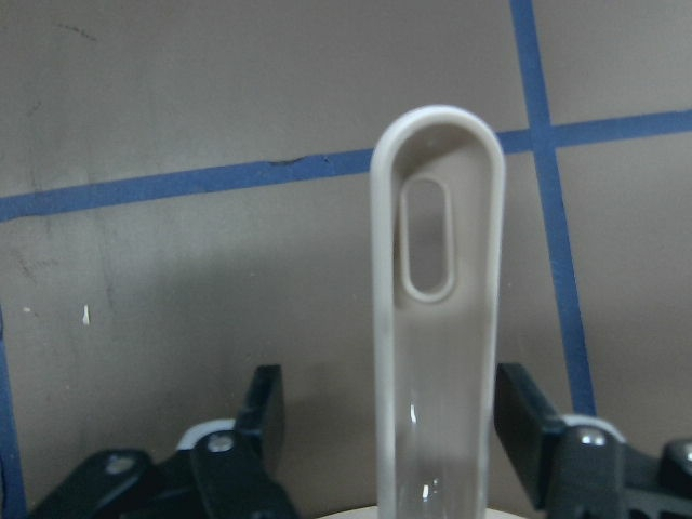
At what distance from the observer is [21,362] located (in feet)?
0.67

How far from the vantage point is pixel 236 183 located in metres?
0.21

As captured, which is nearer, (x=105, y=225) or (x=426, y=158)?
(x=426, y=158)

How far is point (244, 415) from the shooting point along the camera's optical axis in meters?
0.12

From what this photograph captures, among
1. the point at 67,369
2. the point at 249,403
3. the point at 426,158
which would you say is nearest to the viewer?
the point at 249,403

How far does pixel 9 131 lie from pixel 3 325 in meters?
0.08

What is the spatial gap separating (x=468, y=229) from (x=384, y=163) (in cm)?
3.8

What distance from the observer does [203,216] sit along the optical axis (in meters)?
0.21

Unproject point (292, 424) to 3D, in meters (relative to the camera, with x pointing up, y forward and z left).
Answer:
(-0.069, 0.208, 0.026)

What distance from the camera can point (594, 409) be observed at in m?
0.21

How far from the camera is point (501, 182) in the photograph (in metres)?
0.16

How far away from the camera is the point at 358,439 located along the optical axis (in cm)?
21.0

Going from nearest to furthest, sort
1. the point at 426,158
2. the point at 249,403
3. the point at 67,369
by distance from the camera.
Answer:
the point at 249,403
the point at 426,158
the point at 67,369

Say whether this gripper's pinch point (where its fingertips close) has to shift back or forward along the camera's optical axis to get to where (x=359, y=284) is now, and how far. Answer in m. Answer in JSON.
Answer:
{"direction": "forward", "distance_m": 0.053}

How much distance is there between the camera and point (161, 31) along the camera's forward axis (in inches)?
8.31

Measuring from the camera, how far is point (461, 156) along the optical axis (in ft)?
0.50

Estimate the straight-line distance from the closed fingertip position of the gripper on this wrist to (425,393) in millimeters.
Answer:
14

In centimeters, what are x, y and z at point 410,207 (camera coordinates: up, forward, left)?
(2.1, 21.4, -2.3)

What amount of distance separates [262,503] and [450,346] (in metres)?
0.08

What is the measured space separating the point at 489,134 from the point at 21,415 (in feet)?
0.68

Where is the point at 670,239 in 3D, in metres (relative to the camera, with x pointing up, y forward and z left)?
(0.008, 0.220, -0.138)

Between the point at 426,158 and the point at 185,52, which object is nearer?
the point at 426,158

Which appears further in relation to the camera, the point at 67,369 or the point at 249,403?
the point at 67,369

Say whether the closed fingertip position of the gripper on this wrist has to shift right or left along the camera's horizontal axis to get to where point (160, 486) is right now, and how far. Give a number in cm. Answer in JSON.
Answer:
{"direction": "left", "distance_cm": 5.0}

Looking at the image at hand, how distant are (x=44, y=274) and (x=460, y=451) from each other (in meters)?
0.17

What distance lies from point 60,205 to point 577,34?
23.2cm

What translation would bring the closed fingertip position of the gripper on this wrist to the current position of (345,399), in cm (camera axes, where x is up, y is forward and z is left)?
(-2.0, 5.1, 1.5)
